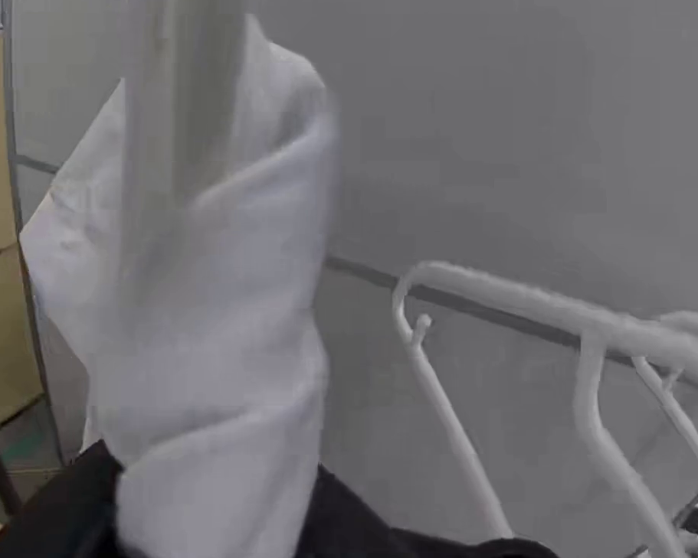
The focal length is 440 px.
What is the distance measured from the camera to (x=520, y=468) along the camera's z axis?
1.676ft

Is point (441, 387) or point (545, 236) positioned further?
point (441, 387)

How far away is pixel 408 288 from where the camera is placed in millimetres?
436

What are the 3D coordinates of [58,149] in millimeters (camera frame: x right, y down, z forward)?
(-389, -173, 479)

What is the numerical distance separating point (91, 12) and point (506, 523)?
868 millimetres

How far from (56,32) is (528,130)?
0.556 m

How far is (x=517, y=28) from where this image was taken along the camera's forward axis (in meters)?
0.316

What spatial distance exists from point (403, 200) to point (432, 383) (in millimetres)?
200

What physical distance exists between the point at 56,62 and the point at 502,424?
71.3cm

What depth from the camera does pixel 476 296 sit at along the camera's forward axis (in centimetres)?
43.1

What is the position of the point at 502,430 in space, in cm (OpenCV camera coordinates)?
(18.9, 17.7, 49.3)

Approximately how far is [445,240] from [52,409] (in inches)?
35.80

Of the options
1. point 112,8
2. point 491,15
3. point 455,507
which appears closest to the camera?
point 491,15

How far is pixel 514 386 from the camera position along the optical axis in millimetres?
465

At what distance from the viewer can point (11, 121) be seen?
478 mm

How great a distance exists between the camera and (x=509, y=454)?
19.89 inches

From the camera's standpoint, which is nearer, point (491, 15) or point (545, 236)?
point (491, 15)

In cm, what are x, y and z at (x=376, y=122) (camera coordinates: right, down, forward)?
(3.0, -13.8, 38.0)

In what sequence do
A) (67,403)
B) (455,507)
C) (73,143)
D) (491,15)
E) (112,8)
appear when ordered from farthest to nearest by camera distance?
(67,403) → (455,507) → (73,143) → (112,8) → (491,15)

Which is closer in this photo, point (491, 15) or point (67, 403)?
point (491, 15)

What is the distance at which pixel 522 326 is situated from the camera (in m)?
0.433

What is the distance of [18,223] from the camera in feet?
1.863

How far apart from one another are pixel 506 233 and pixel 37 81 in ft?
1.993
